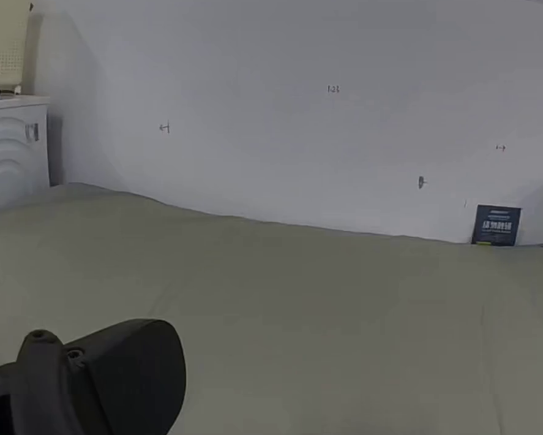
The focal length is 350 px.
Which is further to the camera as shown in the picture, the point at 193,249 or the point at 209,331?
the point at 193,249

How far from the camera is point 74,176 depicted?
152.4 centimetres

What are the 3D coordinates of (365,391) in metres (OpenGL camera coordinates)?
(0.127, -0.274, -0.492)

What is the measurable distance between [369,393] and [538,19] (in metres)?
1.252

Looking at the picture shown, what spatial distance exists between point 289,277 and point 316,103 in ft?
1.996

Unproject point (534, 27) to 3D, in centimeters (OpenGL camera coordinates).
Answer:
(87.1, 64.6, -81.3)

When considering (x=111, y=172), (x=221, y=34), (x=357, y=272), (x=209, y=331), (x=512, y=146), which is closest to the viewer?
(x=209, y=331)

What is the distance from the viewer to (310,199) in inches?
48.18

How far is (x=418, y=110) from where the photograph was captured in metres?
1.033

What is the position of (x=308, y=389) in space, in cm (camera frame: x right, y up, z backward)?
(4.1, -26.5, -50.3)

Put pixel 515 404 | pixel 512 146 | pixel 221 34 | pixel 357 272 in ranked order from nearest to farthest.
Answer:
1. pixel 515 404
2. pixel 357 272
3. pixel 512 146
4. pixel 221 34

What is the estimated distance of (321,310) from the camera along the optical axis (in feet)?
2.301

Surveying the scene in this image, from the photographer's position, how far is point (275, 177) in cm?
123.6

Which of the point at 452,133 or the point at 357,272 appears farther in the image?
the point at 452,133

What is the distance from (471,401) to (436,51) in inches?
40.28

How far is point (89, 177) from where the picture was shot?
149.4 centimetres

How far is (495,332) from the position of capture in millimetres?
575

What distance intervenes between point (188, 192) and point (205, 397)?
0.961 meters

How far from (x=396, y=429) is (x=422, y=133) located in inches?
36.57

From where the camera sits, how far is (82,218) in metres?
1.059

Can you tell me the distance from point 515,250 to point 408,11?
2.919ft

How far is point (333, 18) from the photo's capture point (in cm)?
101.7
